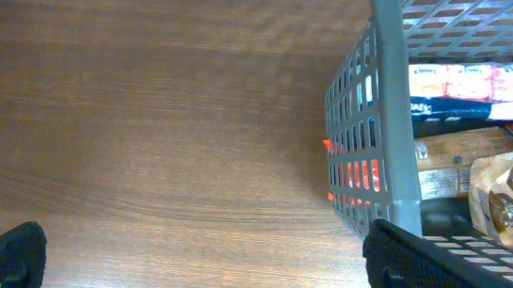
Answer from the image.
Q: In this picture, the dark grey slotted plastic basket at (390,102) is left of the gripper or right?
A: right
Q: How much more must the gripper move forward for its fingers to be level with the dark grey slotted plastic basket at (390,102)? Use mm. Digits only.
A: 107
